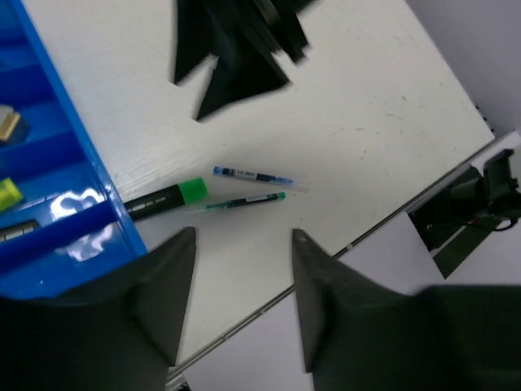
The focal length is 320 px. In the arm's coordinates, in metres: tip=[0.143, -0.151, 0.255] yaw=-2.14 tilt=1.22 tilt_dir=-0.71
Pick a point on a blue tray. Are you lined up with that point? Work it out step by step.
Blue tray: at (85, 236)
Spot straight below the gripper: (174, 272)
Error right in the picture ≈ -0.099 m
Error up in the picture ≈ 0.035 m
Picture right, in the arm's axes = (cos(yaw), sin(yaw)) = (cos(-2.14), sin(-2.14)) = (-0.539, -0.842)
Picture up, in the arm's axes = (-sin(yaw), cos(yaw)) = (0.842, -0.539)
Move = error right * picture right + error up * picture up = -0.099 * (-0.539, -0.842) + 0.035 * (0.842, -0.539) = (0.083, 0.064) m
New position = tip + move = (0.143, -0.151) + (0.083, 0.064) = (0.226, -0.087) m
Length of the move = sqrt(0.083^2 + 0.064^2) = 0.105 m
Lined up (within 0.02 m)? 0.105 >= 0.02, so no
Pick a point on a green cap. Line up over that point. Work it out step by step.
Green cap: at (194, 191)
Spot straight below the gripper: (174, 272)
Error right in the picture ≈ 0.014 m
Error up in the picture ≈ 0.098 m
Picture right, in the arm's axes = (cos(yaw), sin(yaw)) = (cos(-2.14), sin(-2.14)) = (-0.539, -0.842)
Picture up, in the arm's axes = (-sin(yaw), cos(yaw)) = (0.842, -0.539)
Move = error right * picture right + error up * picture up = 0.014 * (-0.539, -0.842) + 0.098 * (0.842, -0.539) = (0.075, -0.065) m
New position = tip + move = (0.143, -0.151) + (0.075, -0.065) = (0.218, -0.216) m
Length of the move = sqrt(0.075^2 + (-0.065)^2) = 0.099 m
Already lined up (within 0.02 m)? 0.099 >= 0.02, so no
